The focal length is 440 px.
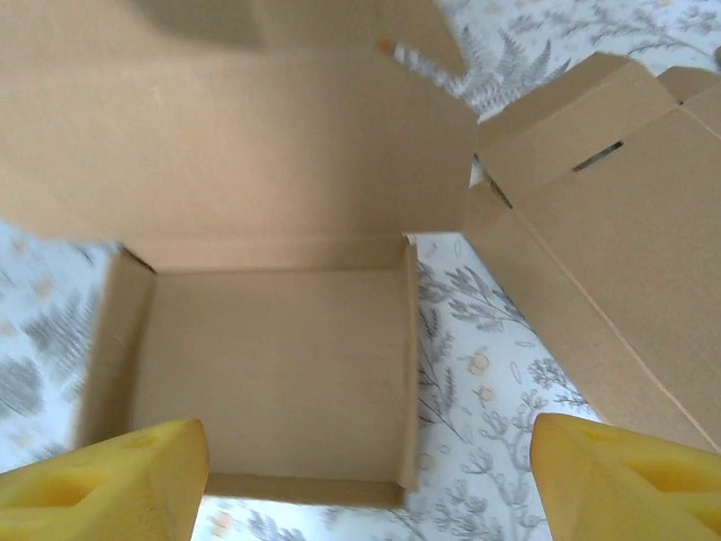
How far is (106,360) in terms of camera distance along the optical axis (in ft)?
0.93

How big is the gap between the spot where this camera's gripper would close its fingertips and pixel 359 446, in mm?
194

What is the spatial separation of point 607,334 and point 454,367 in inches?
3.63

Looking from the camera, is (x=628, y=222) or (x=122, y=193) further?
(x=628, y=222)

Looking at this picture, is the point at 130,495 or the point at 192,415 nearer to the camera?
the point at 130,495

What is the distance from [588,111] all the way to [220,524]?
14.55 inches

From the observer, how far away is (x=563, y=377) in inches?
10.41

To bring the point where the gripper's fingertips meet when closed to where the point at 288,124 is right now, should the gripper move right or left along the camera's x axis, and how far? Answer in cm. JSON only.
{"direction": "left", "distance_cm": 2.9}

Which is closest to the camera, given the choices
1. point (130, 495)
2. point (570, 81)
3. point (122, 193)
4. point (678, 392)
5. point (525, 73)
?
point (130, 495)

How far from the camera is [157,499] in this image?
73mm

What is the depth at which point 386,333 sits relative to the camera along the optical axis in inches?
11.68

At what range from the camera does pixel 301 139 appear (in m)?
0.17

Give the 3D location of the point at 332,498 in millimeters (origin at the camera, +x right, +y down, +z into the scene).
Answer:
(-18, 130, 249)

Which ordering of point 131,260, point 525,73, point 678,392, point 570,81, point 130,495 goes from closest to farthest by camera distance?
1. point 130,495
2. point 678,392
3. point 131,260
4. point 570,81
5. point 525,73

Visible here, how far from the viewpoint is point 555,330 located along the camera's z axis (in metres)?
0.27

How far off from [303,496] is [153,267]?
195mm

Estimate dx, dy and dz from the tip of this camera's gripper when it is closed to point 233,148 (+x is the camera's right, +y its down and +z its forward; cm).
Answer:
(-5.4, -8.5, 8.5)

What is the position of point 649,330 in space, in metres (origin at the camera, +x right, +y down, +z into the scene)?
(0.166, 0.035, 0.253)

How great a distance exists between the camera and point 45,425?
1.051 feet

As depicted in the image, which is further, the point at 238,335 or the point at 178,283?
the point at 178,283

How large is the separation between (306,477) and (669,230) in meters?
0.27

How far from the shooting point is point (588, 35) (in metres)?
0.36

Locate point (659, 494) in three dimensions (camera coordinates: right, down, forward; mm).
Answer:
(41, 31, 61)

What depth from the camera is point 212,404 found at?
0.30 metres

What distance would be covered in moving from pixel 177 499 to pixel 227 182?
148 mm

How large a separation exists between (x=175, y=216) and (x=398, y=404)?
172 millimetres

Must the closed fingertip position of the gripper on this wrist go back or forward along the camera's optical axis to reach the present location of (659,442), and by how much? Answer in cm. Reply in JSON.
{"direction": "back", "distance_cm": 1.8}
